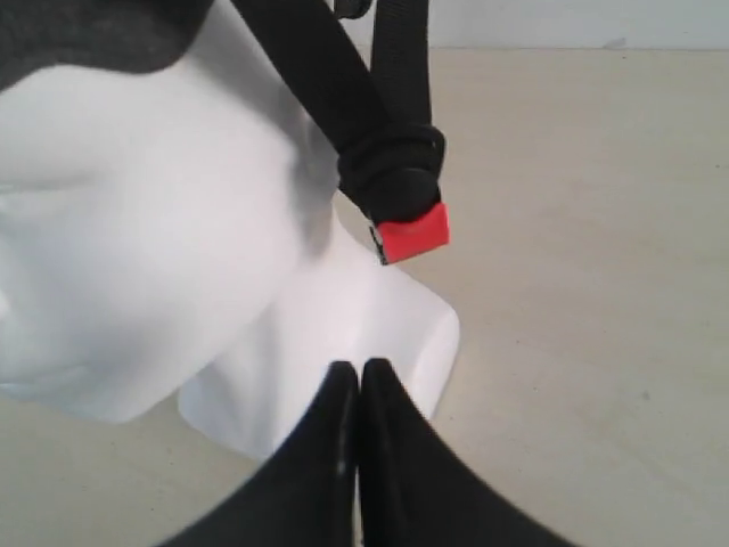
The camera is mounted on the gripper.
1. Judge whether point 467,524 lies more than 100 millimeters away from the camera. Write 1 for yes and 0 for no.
0
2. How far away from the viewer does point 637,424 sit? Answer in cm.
about 31.4 centimeters
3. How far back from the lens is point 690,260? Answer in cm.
about 37.3 centimeters
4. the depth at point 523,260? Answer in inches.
about 16.1 inches
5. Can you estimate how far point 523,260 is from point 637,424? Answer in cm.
about 13.5 centimeters
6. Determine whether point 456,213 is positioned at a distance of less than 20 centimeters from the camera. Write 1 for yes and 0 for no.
0
